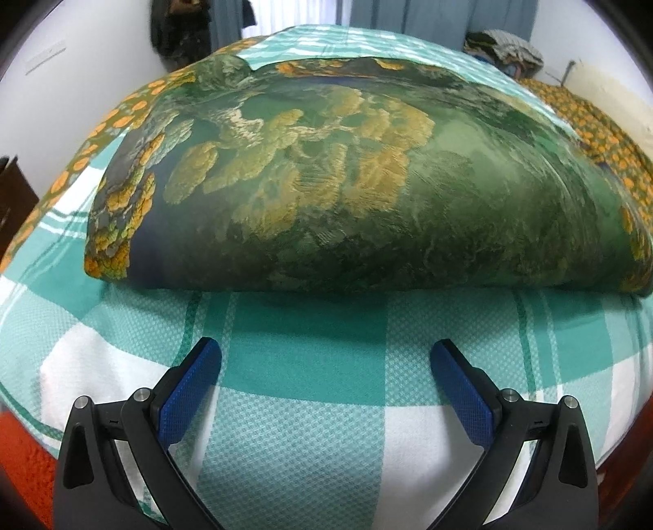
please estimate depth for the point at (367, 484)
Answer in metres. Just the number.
0.085
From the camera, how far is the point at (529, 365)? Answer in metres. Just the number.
0.106
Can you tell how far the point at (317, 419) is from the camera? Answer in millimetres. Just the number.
102
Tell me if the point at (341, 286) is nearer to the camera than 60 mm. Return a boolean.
false
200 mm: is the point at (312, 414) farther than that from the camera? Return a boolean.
false
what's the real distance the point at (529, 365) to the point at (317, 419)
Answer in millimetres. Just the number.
126
